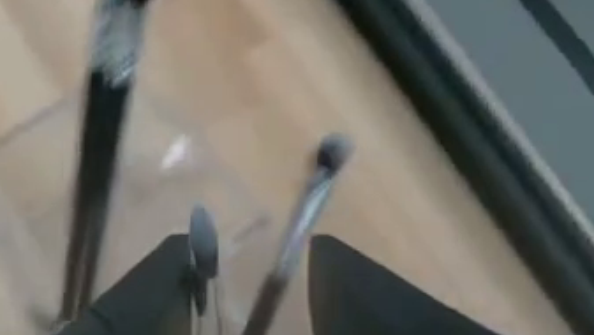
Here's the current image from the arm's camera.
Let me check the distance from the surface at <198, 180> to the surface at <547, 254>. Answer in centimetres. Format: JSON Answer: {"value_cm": 15.0}
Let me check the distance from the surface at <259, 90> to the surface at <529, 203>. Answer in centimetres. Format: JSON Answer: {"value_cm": 12.4}
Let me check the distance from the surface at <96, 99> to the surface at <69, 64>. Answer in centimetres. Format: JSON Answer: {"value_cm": 10.2}
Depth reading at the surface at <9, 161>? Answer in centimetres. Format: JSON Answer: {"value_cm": 21.2}
